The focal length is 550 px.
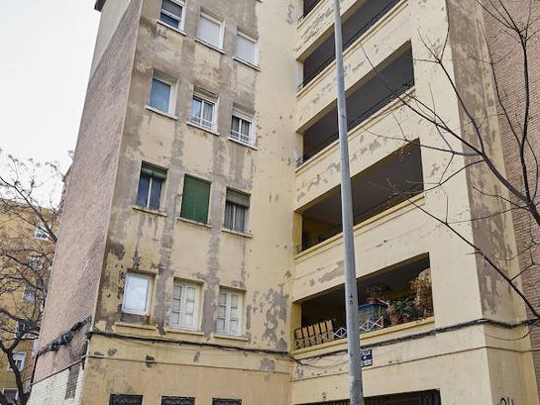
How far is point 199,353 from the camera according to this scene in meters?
14.5

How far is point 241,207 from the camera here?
57.1 feet

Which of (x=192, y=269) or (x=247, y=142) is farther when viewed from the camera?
(x=247, y=142)

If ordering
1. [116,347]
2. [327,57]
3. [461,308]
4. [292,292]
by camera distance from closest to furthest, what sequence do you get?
[461,308]
[116,347]
[292,292]
[327,57]

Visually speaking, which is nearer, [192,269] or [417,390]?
[417,390]

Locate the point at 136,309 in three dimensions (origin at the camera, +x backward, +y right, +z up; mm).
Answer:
(-14324, -3297, -2727)

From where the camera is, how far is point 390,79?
16.9m

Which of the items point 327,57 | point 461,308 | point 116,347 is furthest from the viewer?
point 327,57

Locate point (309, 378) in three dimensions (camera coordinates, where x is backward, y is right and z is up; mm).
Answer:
(-15200, 1154, -4959)

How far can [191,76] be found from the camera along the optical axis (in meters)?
18.0

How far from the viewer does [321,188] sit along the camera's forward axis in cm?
1733

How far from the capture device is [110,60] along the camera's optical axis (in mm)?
19865

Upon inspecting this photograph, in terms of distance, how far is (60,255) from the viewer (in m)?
18.8

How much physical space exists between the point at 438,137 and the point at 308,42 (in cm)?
902

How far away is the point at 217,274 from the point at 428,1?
9519mm

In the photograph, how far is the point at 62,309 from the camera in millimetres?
16591

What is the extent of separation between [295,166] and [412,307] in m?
7.34

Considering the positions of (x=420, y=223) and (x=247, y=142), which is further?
(x=247, y=142)

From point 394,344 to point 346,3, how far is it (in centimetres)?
1158

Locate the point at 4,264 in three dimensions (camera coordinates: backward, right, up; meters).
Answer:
(-25.92, -11.54, -2.82)

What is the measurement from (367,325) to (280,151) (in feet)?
23.3

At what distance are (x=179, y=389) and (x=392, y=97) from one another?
9.75 meters

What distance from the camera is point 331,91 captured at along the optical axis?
18.2m
